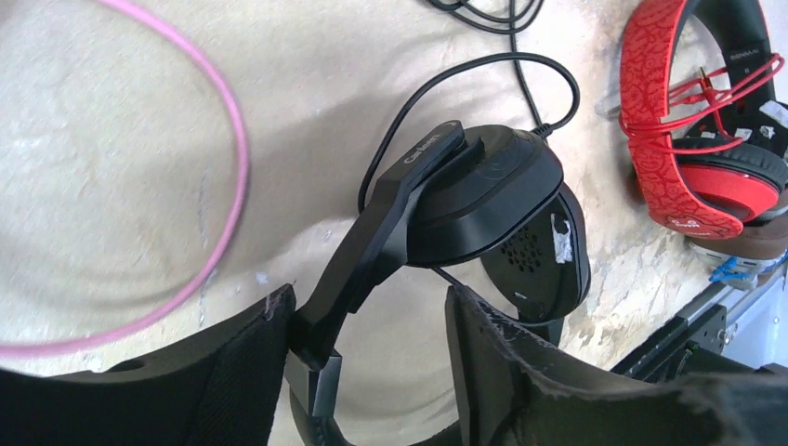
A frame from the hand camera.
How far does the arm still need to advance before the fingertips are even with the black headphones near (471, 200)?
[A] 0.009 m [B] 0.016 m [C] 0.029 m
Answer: C
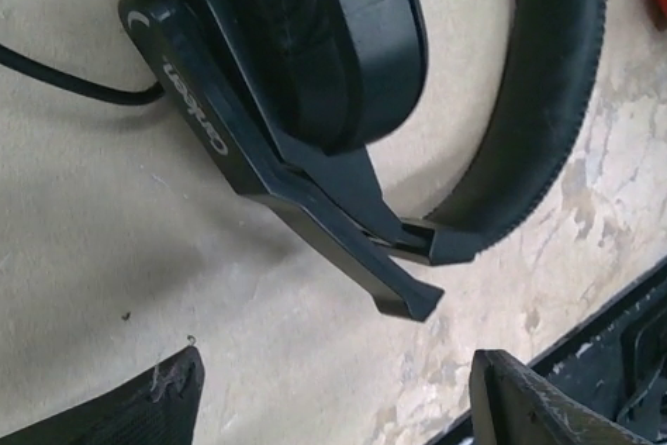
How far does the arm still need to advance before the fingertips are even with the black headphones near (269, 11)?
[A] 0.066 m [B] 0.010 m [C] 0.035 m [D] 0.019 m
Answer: C
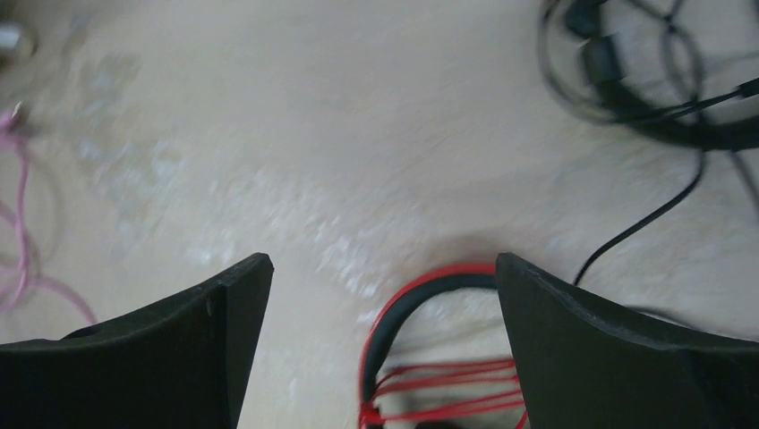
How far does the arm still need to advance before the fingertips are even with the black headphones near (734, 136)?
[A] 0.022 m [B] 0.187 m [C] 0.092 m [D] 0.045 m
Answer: C
